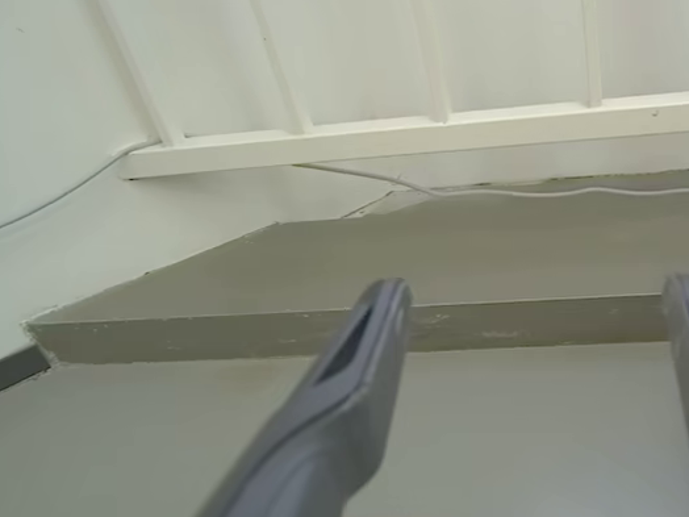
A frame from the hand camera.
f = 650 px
deeper of the surface at (220,236) and the surface at (583,271):
the surface at (220,236)
depth at the surface at (71,349):
1036 mm
depth reading for the surface at (508,496):
621 mm
